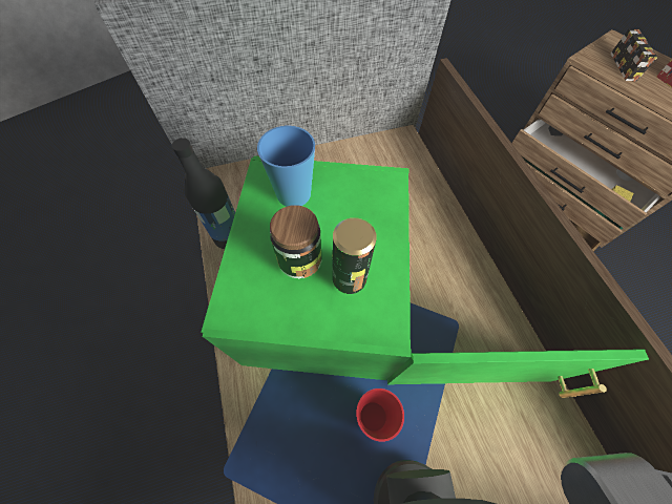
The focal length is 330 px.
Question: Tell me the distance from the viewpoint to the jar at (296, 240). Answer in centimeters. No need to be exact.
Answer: 43 cm

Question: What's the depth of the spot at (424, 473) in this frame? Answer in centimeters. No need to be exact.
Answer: 51 cm

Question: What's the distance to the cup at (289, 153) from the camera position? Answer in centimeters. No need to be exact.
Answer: 56 cm

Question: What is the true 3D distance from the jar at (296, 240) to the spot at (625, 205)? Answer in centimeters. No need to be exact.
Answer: 144 cm

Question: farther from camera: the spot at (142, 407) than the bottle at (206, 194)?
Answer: yes

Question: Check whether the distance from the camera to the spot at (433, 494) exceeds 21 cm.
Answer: yes

